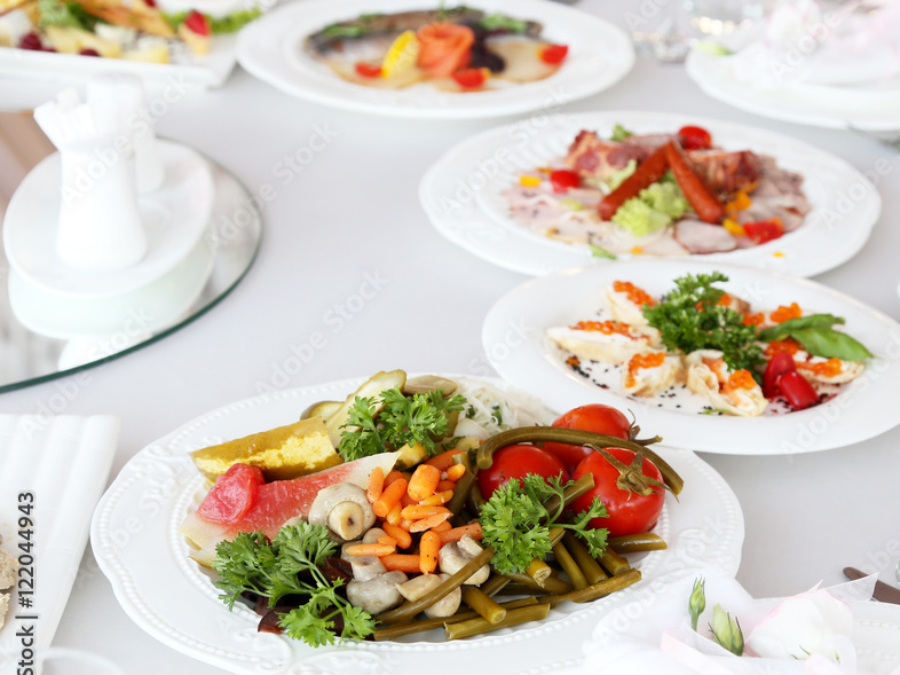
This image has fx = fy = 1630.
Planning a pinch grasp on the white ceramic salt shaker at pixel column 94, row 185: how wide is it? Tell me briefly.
roughly 1.6 inches
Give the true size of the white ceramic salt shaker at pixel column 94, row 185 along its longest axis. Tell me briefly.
4.1 inches end to end.
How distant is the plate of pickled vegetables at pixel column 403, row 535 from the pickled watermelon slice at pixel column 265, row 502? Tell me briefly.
Around 2.7 inches.
